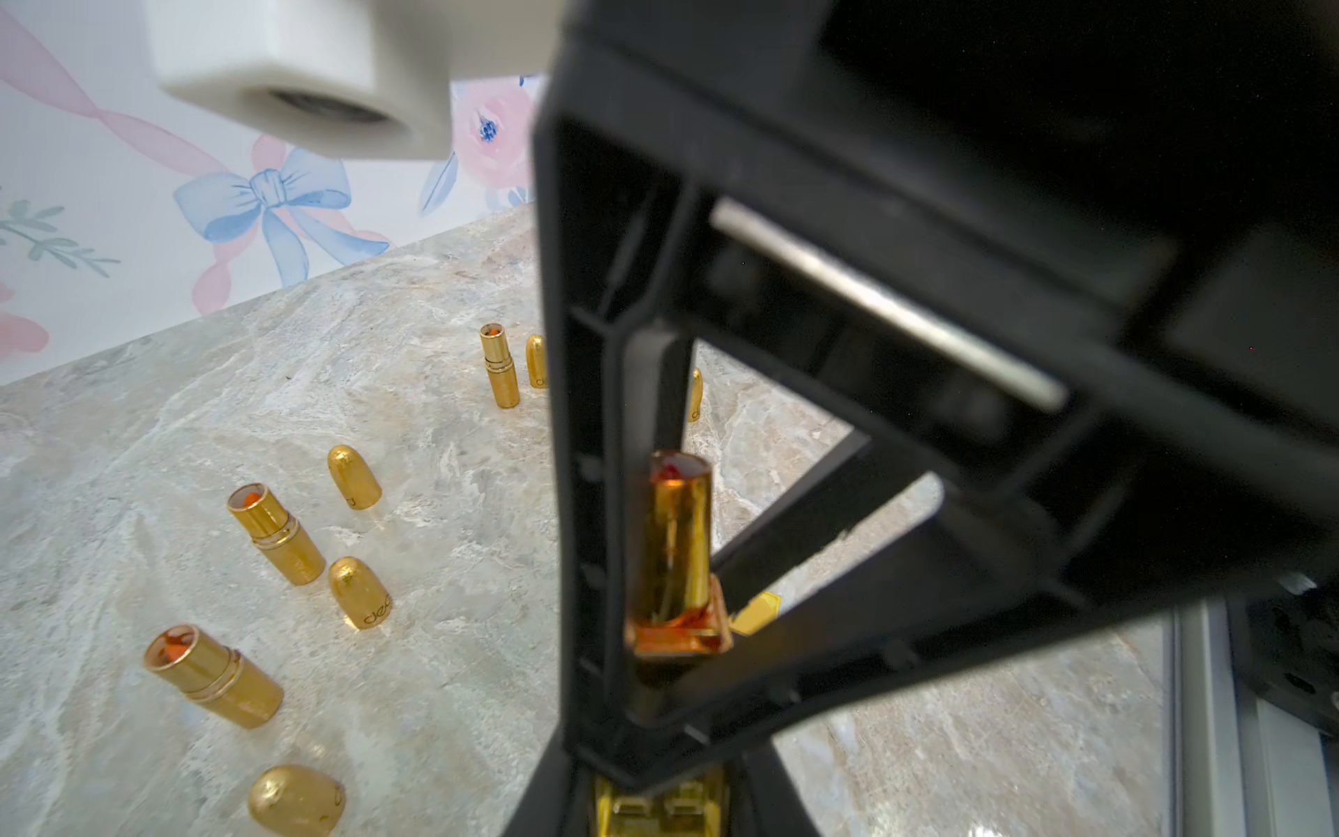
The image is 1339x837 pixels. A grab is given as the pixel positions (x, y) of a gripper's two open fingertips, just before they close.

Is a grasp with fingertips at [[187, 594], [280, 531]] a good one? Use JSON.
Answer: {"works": false, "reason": "finger_hits_object"}

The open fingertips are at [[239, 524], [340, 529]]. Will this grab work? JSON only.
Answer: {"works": true}

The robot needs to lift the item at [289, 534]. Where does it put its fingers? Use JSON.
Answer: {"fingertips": [[235, 569], [321, 511]]}

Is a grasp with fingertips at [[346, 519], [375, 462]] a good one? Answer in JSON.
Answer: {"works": true}

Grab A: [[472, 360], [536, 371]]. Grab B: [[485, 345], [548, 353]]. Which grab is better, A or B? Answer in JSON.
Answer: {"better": "A", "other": "slips"}

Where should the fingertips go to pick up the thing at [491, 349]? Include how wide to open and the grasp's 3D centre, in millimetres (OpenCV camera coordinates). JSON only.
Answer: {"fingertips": [[474, 374], [528, 363]], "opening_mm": 38, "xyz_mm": [-118, -38, 348]}

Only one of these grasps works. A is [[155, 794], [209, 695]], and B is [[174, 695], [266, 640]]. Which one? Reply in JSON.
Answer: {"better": "B", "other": "finger_hits_object"}

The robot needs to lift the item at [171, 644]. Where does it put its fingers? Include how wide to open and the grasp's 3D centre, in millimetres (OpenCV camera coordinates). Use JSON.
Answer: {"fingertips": [[168, 735], [270, 631]], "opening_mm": 41, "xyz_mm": [-181, 99, 194]}

